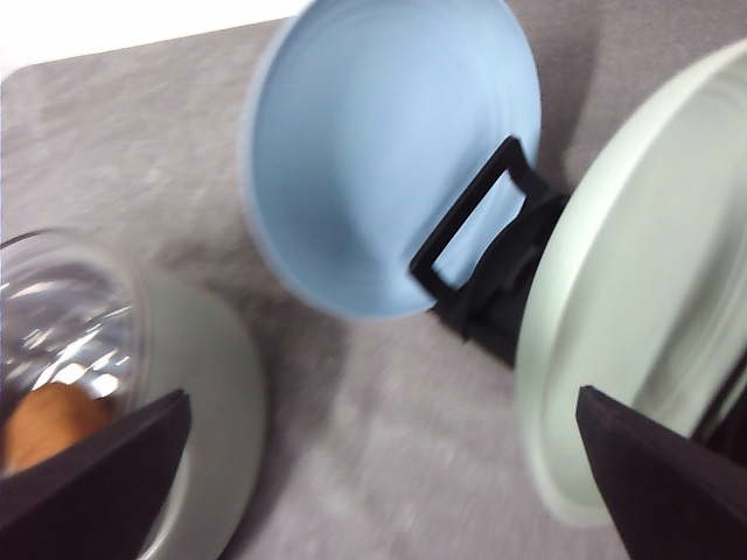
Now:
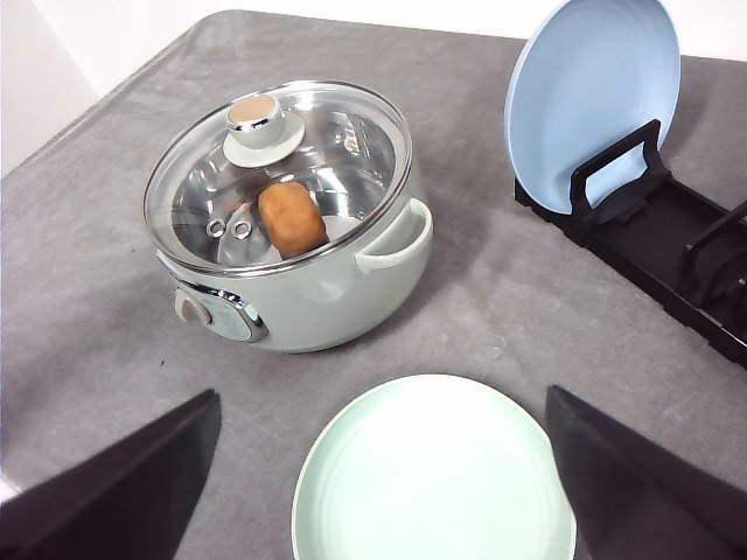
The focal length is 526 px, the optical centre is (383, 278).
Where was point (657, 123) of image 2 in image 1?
[514, 140]
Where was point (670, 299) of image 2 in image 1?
hidden
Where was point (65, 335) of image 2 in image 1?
out of view
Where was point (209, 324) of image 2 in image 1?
out of view
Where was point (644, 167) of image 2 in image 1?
[523, 196]
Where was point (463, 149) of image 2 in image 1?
hidden
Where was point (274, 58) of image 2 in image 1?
[72, 127]
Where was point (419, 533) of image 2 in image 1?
out of view
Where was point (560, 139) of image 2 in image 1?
[383, 209]
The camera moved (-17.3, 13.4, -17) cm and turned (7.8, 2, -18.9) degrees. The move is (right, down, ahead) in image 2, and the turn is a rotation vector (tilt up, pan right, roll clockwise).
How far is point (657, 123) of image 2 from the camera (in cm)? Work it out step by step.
Same point in image 1: (514, 140)
Lens distortion: small
Corrected for the turn = (514, 140) rotated by (-7.8, -2, 18.9) degrees = (517, 259)
Shift in x = 517 − 657 = -140 px
Pixels from centre = 517 − 383 = 134 px
Depth = (focal length × move right − pixels from centre × move ahead) / shift = (526 × (-17.3) − 134 × (-17)) / (-140) = (-9099.8 − (-2278)) / (-140) = -6821.8 / (-140) = 48.7 cm
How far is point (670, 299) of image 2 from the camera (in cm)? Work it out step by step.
Same point in image 1: hidden, so can't triangulate
Depth ≈ 44.8 cm
